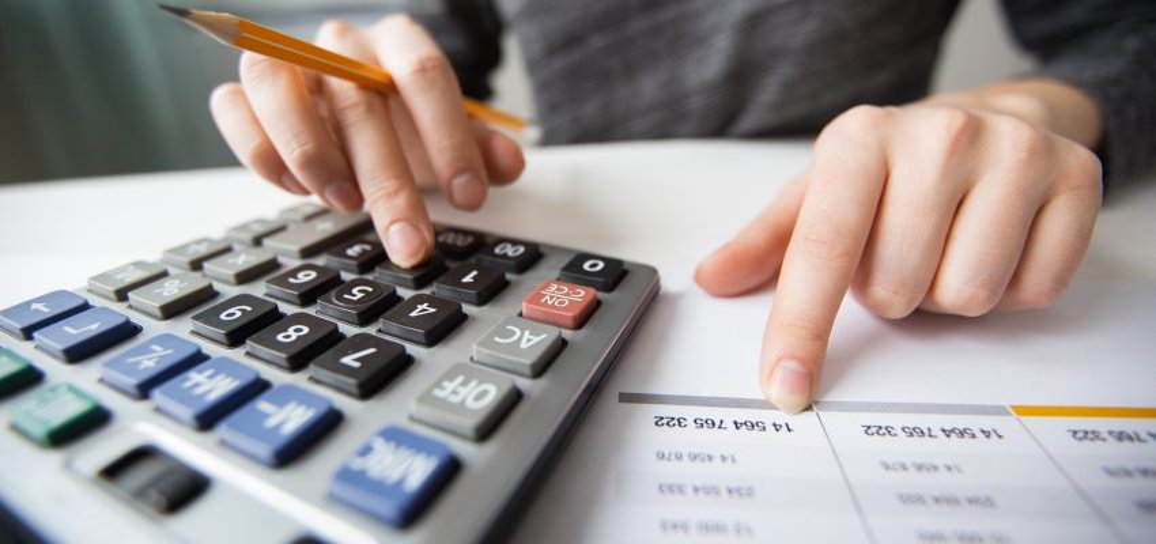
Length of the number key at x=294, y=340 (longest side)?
1.6 centimetres.

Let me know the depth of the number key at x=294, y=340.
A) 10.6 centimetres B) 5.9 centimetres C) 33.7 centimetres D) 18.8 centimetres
A

